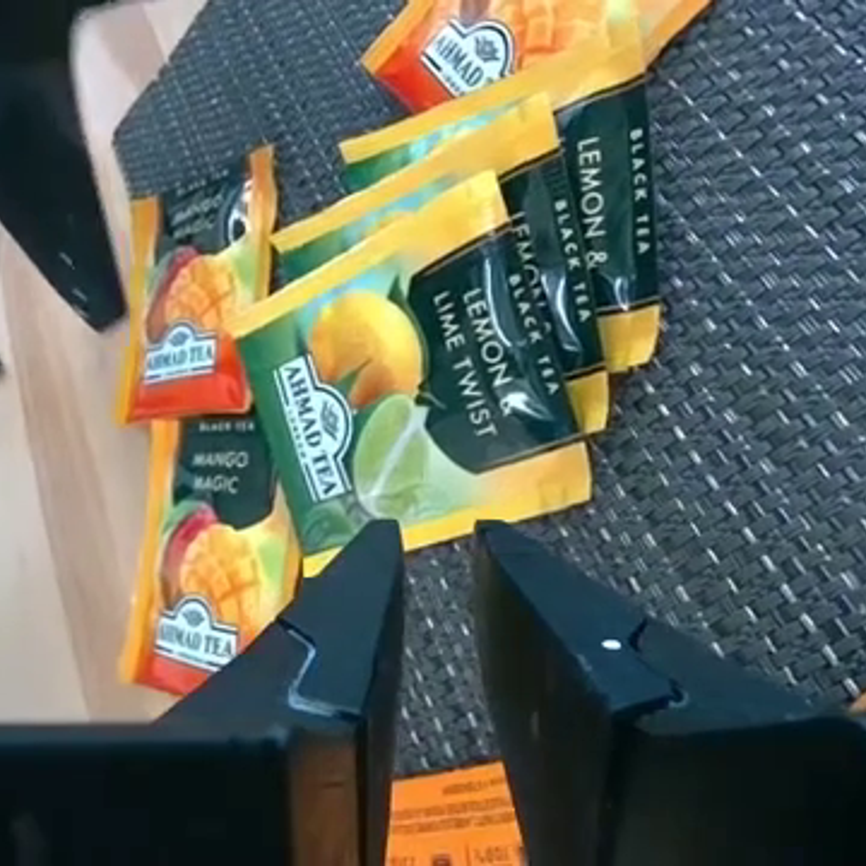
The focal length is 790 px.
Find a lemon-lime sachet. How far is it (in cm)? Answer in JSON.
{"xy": [393, 386], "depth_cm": 16.4}
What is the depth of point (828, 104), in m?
0.130
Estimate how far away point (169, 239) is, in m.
0.244
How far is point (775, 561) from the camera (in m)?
0.123
